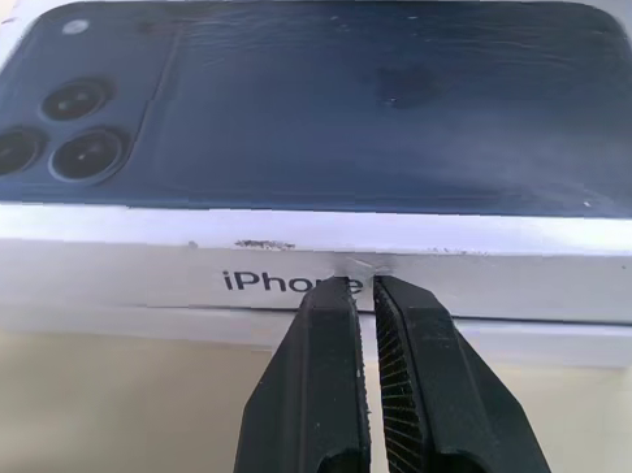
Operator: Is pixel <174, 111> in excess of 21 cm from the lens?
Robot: no
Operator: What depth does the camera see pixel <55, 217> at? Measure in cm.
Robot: Somewhere near 10.3 cm.
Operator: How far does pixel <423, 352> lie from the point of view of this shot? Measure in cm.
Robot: Looks like 6.9 cm.
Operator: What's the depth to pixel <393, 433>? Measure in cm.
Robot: 7.2 cm or so.
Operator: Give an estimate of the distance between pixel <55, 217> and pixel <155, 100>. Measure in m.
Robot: About 0.037 m.
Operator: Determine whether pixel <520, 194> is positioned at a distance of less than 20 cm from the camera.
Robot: yes
